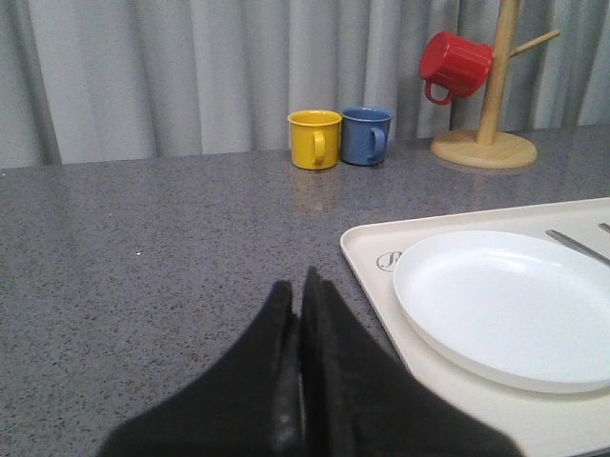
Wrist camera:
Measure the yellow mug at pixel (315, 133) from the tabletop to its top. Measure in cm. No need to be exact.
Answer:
7
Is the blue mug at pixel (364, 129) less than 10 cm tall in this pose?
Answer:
Yep.
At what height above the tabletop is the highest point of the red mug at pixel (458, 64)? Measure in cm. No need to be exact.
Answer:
17
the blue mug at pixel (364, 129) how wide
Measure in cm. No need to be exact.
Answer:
7
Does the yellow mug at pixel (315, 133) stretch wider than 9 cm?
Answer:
Nope.
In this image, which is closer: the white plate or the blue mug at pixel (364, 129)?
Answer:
white plate
